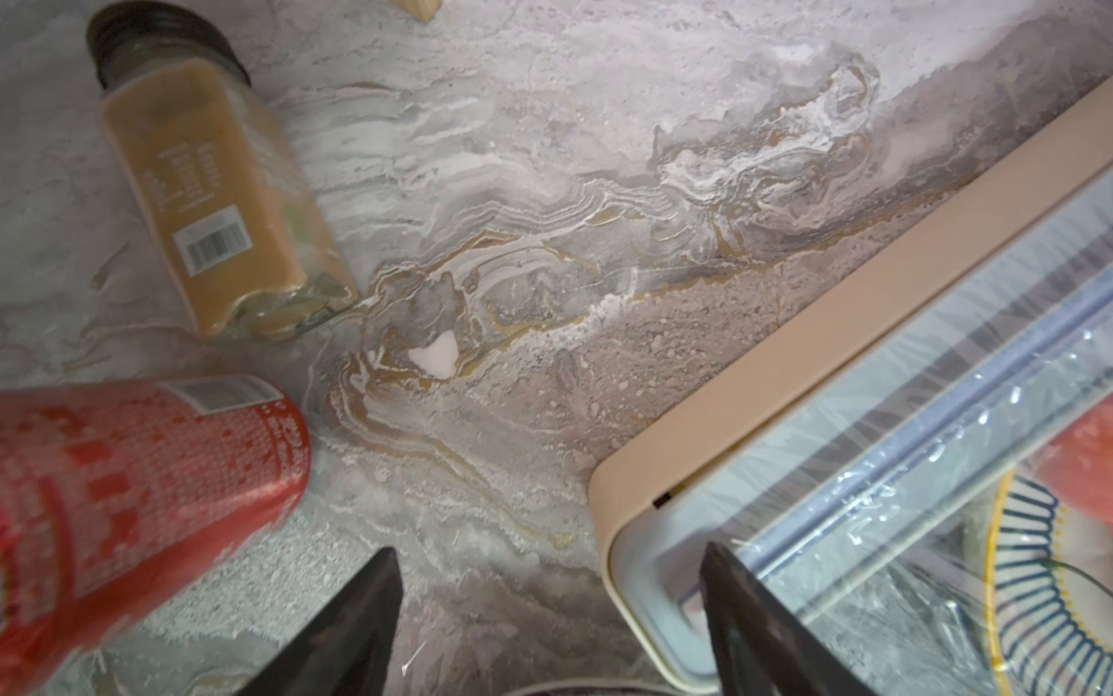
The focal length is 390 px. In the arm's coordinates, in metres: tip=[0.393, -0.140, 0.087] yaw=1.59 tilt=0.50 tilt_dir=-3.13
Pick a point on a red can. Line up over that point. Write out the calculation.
Red can: at (119, 481)
Where the gripper would land: (552, 472)
Offset right in the image ≈ -0.104 m
Offset up in the image ≈ 0.020 m (measured in the arm's xy plane; from this camera angle, the point appears below the landing spot)
Image right, in the arm's axes = (cos(yaw), sin(yaw)) = (cos(1.59), sin(1.59)) = (-0.019, 1.000)
Image up, in the arm's axes = (-sin(yaw), cos(yaw)) = (-1.000, -0.019)
Move = offset right · image right + offset up · image up = -0.104 · (-0.019, 1.000) + 0.020 · (-1.000, -0.019) = (-0.018, -0.104) m
Target = tip + move = (0.393, -0.140) + (-0.018, -0.104) = (0.375, -0.244) m
Length of the move = √((-0.018)² + (-0.104)²) = 0.106 m
Lined up before moving (within 0.02 m)? 0.106 ≥ 0.02, so no
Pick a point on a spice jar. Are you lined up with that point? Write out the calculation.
Spice jar: at (222, 199)
Where the gripper would land: (552, 472)
Offset right in the image ≈ -0.106 m
Offset up in the image ≈ 0.095 m
Image right, in the arm's axes = (cos(yaw), sin(yaw)) = (cos(1.59), sin(1.59)) = (-0.019, 1.000)
Image up, in the arm's axes = (-sin(yaw), cos(yaw)) = (-1.000, -0.019)
Move = offset right · image right + offset up · image up = -0.106 · (-0.019, 1.000) + 0.095 · (-1.000, -0.019) = (-0.093, -0.108) m
Target = tip + move = (0.393, -0.140) + (-0.093, -0.108) = (0.300, -0.248) m
Length of the move = √((-0.093)² + (-0.108)²) = 0.143 m
Lined up (within 0.02 m)? 0.143 ≥ 0.02, so no
